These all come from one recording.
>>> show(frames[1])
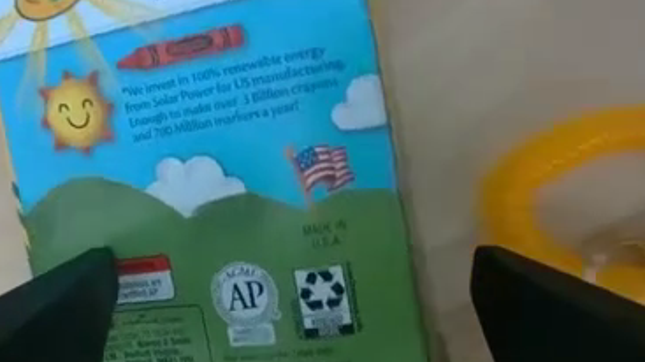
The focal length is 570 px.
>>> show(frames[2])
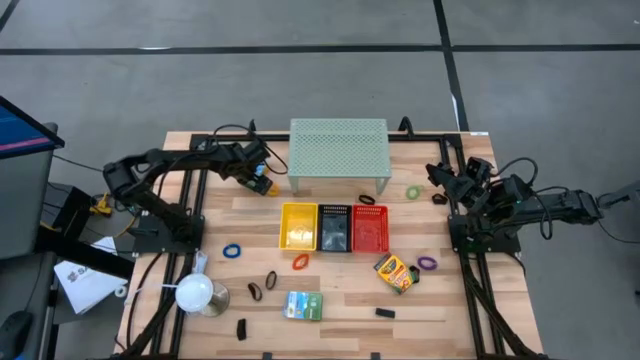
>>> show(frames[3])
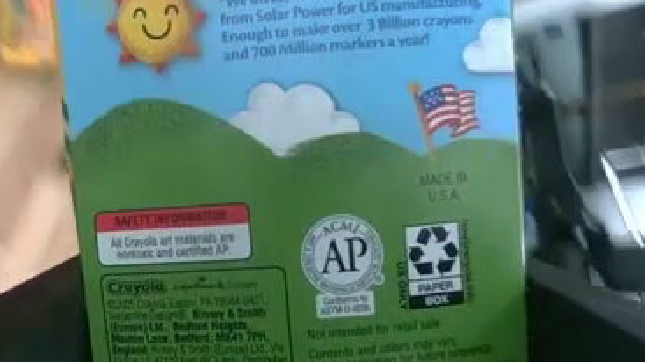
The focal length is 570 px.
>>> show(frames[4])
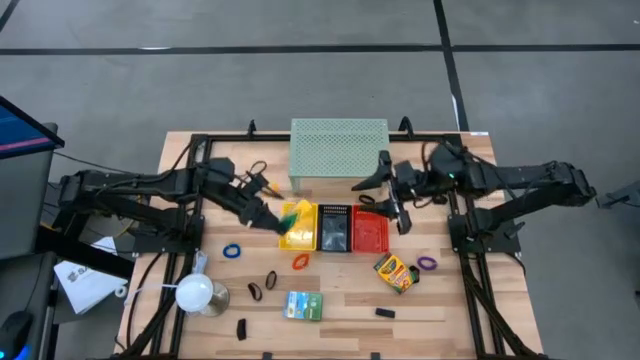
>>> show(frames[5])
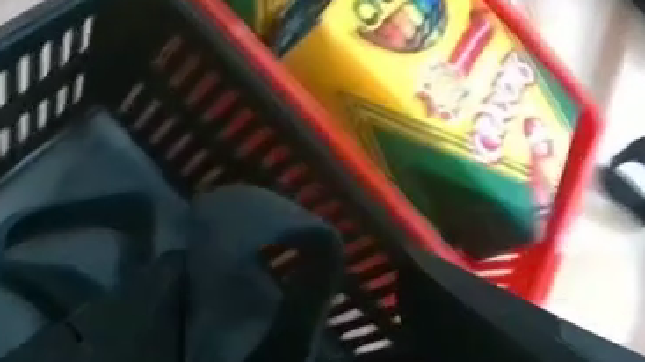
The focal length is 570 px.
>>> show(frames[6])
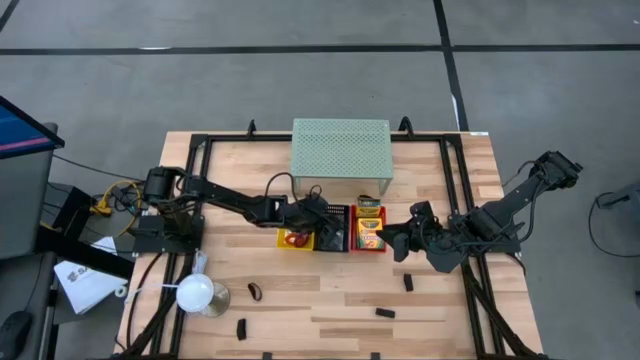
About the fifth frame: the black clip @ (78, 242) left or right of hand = left
